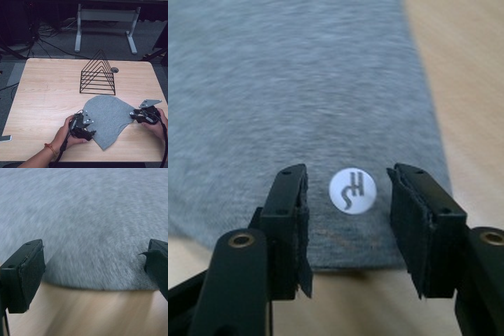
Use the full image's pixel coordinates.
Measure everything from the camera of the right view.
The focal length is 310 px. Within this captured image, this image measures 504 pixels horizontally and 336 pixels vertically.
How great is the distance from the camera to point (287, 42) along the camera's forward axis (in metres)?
0.155

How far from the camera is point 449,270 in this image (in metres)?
0.074

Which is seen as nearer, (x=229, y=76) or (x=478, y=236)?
(x=478, y=236)

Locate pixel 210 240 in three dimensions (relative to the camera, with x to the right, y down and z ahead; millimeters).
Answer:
(-49, 28, 118)

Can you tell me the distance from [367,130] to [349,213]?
0.038 m

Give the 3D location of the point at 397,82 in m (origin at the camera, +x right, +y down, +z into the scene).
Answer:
(0.030, -0.043, 0.153)

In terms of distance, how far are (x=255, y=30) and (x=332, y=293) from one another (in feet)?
0.431

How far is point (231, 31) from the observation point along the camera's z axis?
0.153 meters

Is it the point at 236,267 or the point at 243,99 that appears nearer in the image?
the point at 236,267

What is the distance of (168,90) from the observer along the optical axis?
0.142 m

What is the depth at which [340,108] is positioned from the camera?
0.450ft

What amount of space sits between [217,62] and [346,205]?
9.7 cm

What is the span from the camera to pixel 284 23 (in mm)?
157

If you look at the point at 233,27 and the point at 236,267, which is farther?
the point at 233,27

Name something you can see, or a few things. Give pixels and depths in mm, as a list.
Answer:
- hem (357, 245): 117 mm

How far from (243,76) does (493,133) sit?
12.4cm

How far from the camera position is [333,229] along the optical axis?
0.118 metres

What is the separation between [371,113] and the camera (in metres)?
0.135
